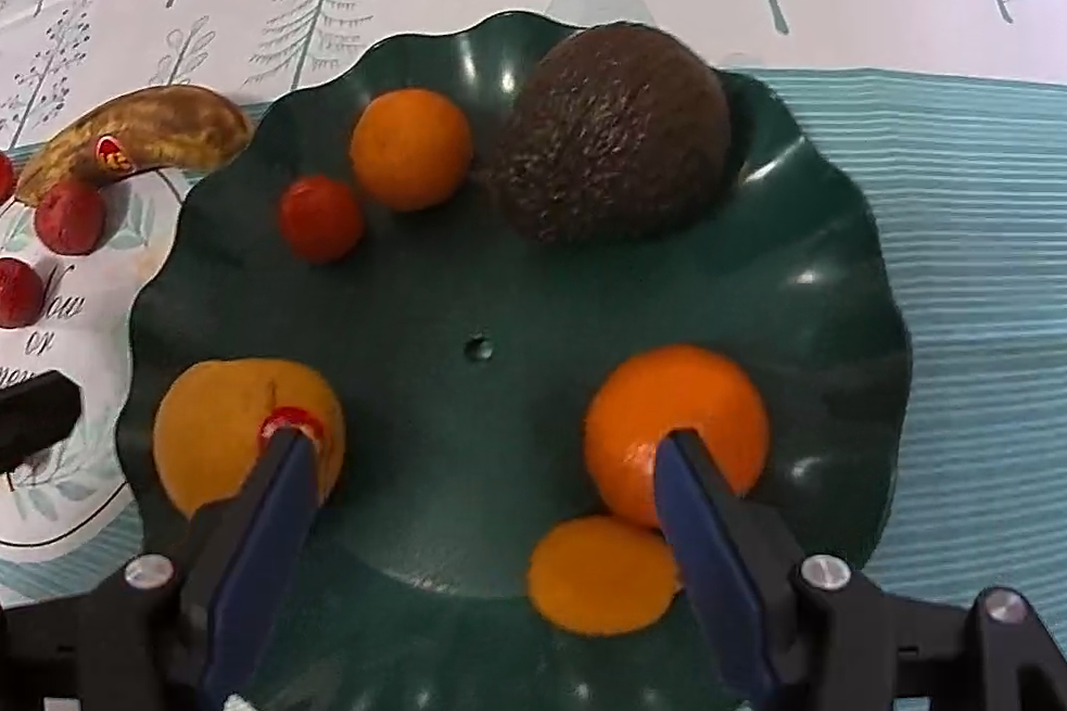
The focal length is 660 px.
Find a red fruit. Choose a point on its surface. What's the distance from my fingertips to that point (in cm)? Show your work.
Where the fingertips would meet: at (490, 448), depth ≈ 12.9 cm
Red fruit: at (321, 227), depth ≈ 21.1 cm
Forward = object depth - fingertip depth = 21.1 - 12.9 = 8.2 cm
Right of the fingertips ≈ -5.4 cm
Down from the fingertips ≈ -4.9 cm
Total distance = √(forward² + right² + down²) = √(8.2² + (-5.4)² + (-4.9)²) = 11.0 cm
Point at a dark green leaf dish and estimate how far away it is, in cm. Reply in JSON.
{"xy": [467, 344], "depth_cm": 20.0}
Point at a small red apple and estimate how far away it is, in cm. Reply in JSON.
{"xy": [75, 212], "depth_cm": 25.1}
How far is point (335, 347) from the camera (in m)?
0.210
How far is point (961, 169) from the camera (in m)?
0.194
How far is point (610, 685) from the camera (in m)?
0.140
